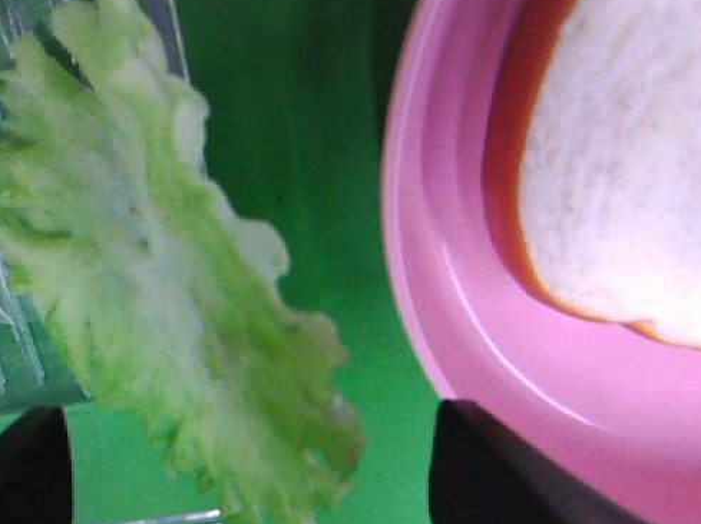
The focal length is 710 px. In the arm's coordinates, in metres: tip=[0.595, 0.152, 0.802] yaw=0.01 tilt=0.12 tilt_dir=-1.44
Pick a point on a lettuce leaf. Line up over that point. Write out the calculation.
Lettuce leaf: at (151, 281)
Going straight down, the gripper lands at: (246, 439)
Error right in the picture ~ -0.020 m
Error up in the picture ~ 0.009 m
Picture right, in the arm's axes = (cos(yaw), sin(yaw)) = (cos(0.01), sin(0.01)) = (1.000, 0.010)
Picture up, in the arm's axes = (-sin(yaw), cos(yaw)) = (-0.010, 1.000)
Move = error right * picture right + error up * picture up = -0.020 * (1.000, 0.010) + 0.009 * (-0.010, 1.000) = (-0.020, 0.009) m
Goal = tip + move = (0.595, 0.152) + (-0.020, 0.009) = (0.575, 0.161) m
Distance to move = sqrt((-0.020)**2 + 0.009**2) = 0.022 m
Lined up already (within 0.02 m)? 0.022 >= 0.02, so no
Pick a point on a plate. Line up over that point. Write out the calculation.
Plate: at (609, 400)
Going straight down, the gripper lands at: (246, 439)
Error right in the picture ~ 0.098 m
Error up in the picture ~ -0.032 m (measured in the arm's xy plane; from this camera angle, the point appears above the landing spot)
Picture right, in the arm's axes = (cos(yaw), sin(yaw)) = (cos(0.01), sin(0.01)) = (1.000, 0.010)
Picture up, in the arm's axes = (-sin(yaw), cos(yaw)) = (-0.010, 1.000)
Move = error right * picture right + error up * picture up = 0.098 * (1.000, 0.010) + (-0.032) * (-0.010, 1.000) = (0.098, -0.031) m
Goal = tip + move = (0.595, 0.152) + (0.098, -0.031) = (0.693, 0.121) m
Distance to move = sqrt(0.098**2 + (-0.031)**2) = 0.103 m
Lined up already (within 0.02 m)? 0.103 >= 0.02, so no
